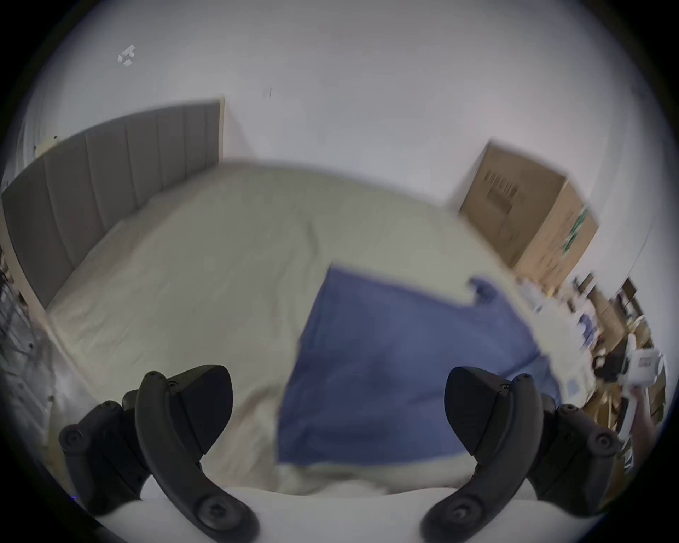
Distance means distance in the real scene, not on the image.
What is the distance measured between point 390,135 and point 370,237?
2.338 ft

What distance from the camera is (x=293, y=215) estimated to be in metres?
0.570

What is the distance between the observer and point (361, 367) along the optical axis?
0.283 meters

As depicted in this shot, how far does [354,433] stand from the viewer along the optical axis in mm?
202

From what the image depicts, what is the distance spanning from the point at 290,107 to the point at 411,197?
2.650 feet

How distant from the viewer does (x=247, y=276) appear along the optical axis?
1.205ft

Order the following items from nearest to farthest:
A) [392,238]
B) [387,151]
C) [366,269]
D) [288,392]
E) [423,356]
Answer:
[288,392]
[423,356]
[366,269]
[392,238]
[387,151]

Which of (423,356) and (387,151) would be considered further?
(387,151)

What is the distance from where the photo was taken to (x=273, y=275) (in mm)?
385

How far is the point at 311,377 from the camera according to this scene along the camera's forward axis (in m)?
0.257

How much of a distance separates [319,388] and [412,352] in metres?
0.168

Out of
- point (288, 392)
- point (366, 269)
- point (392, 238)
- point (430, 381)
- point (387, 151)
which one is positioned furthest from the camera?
point (387, 151)

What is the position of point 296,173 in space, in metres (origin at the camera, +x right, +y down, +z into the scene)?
(-0.210, -0.474, 0.876)

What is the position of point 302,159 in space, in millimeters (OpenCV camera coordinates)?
(-205, -623, 989)

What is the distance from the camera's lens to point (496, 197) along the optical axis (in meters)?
0.765

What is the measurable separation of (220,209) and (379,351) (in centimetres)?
57.1

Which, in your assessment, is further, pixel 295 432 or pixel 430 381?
pixel 430 381

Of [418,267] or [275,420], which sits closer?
[275,420]

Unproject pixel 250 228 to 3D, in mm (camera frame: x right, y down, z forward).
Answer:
(-233, -115, 481)

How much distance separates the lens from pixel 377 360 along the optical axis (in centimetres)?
29.7

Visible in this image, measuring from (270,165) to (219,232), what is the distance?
66.9 cm

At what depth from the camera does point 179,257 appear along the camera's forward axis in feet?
1.161

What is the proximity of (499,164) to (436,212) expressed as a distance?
1.516 feet
